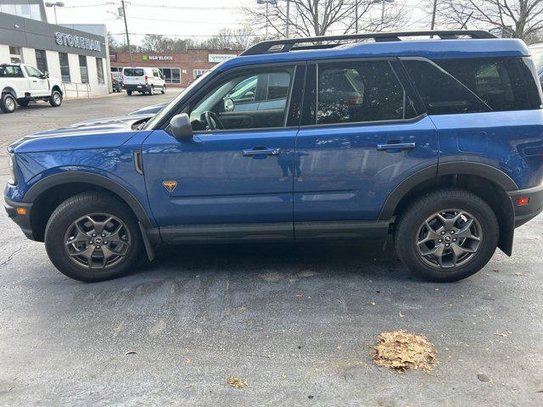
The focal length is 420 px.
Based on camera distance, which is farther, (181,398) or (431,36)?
(431,36)

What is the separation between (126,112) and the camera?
1970cm

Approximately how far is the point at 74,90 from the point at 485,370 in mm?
33459

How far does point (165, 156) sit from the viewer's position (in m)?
3.33

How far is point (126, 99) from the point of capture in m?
29.6

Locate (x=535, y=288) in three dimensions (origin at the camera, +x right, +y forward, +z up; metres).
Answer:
(2.19, 3.50, -0.71)

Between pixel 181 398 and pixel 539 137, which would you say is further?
pixel 539 137

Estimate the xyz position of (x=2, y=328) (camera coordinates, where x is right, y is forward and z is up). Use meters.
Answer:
(-1.97, 3.10, -0.92)

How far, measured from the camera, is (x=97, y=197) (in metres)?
3.53

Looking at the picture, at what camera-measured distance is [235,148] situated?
10.8 feet

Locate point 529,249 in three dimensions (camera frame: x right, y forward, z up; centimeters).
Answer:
(261, 428, -47)

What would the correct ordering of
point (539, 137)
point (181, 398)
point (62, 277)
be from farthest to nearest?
point (62, 277) → point (539, 137) → point (181, 398)

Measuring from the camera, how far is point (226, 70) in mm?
3385

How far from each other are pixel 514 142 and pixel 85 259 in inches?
143

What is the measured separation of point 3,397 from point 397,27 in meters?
20.9

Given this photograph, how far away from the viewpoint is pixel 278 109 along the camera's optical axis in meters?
3.42

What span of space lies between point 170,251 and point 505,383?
3.14m

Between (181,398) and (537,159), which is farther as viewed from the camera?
(537,159)

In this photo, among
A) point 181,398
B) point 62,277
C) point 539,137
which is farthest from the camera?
point 62,277

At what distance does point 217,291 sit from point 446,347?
178 cm

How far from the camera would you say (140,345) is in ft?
9.32

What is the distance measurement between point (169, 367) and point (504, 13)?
25.3m

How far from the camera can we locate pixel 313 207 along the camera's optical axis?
11.3ft
